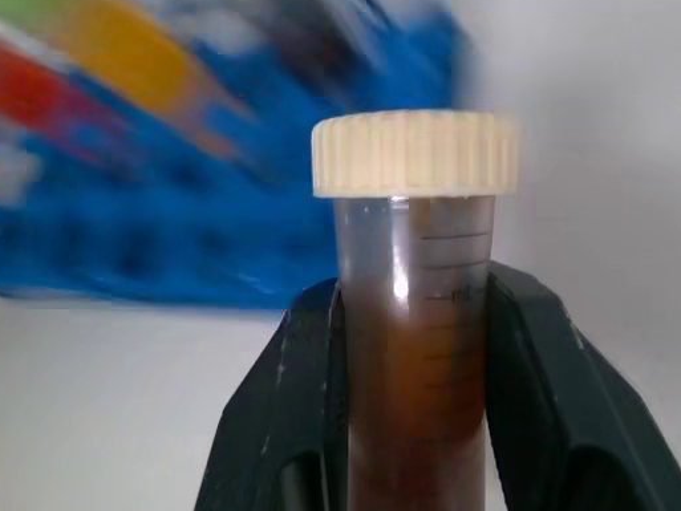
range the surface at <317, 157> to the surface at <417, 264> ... 0.02m
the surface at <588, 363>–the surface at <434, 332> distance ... 0.02m
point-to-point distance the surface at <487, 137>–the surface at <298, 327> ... 0.04m
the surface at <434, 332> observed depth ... 0.08m
